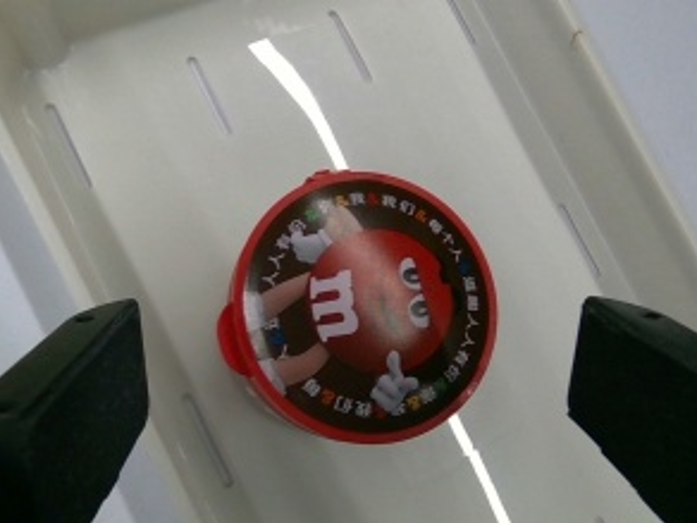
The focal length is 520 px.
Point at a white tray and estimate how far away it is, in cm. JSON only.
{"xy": [156, 137], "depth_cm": 19.3}
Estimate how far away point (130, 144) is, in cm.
19.0
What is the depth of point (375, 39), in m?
0.219
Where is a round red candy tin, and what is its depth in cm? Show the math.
Pixel: (356, 321)
Edge pixels: (236, 266), (490, 350)
Size in pixels = sqrt((490 - 236)^2 + (350 - 266)^2) = 268 px
Real size: about 6.3 cm
Depth = focal length * real size / size in pixels = 520 * 6.3 / 268 = 12.2 cm
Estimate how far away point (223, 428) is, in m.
0.181
